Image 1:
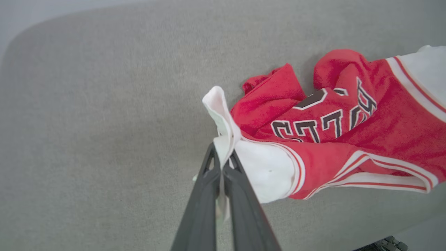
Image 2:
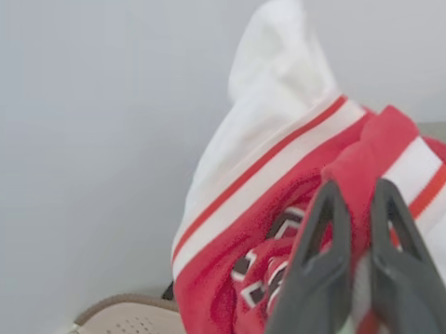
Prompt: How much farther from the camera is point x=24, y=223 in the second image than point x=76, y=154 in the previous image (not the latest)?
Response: 31.3 cm.

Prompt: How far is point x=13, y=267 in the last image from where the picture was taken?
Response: 57.2 cm.

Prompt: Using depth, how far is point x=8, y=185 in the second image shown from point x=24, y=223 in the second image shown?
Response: 5.1 cm.

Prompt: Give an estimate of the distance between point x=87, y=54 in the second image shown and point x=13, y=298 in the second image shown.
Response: 27.9 cm.

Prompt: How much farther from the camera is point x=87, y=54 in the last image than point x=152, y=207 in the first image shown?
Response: 30.5 cm.

